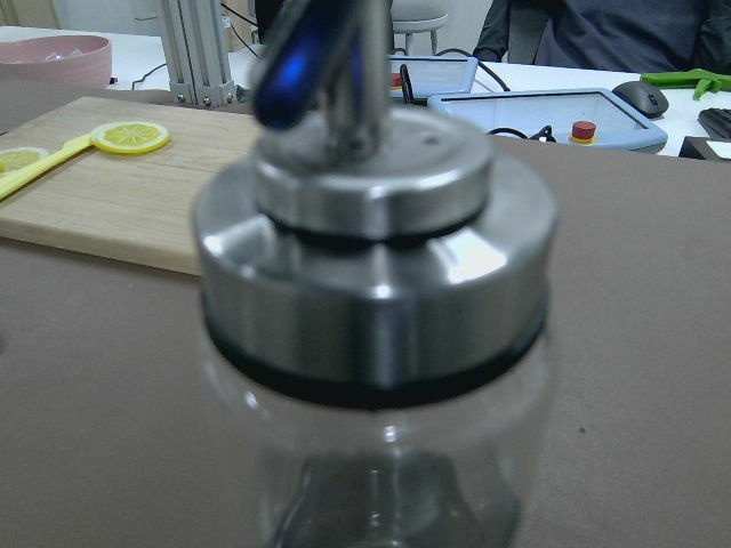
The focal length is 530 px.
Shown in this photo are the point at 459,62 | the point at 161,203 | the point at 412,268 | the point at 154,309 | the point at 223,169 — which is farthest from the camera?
the point at 459,62

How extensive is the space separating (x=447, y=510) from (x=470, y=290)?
0.09 meters

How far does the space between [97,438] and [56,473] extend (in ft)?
0.07

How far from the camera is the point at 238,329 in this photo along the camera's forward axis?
227 millimetres

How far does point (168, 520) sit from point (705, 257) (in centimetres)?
35.2

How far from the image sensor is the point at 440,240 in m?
0.24

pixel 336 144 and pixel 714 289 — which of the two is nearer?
pixel 336 144

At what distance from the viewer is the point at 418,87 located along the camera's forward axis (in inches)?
35.19

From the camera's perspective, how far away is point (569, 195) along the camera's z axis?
418 millimetres

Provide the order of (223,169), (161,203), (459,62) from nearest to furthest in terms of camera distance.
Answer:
(161,203) < (223,169) < (459,62)

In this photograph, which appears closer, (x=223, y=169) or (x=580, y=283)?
(x=580, y=283)

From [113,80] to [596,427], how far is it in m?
1.09

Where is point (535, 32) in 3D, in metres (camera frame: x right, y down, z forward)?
(0.448, -0.639, 1.405)

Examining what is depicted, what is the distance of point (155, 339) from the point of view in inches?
11.37

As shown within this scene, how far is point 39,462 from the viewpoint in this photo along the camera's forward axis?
0.23 metres

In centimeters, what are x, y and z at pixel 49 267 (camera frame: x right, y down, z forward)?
(-20.7, -0.3, 34.5)

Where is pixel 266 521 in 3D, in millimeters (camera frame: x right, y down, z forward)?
(-39, 97, 206)

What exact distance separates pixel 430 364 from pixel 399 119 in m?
0.13

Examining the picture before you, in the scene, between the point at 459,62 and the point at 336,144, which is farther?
the point at 459,62

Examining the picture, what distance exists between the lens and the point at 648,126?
2.385 feet

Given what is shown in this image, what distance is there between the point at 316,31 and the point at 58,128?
1.520 ft

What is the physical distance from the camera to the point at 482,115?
2.549 feet

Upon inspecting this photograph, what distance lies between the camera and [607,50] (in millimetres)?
1209
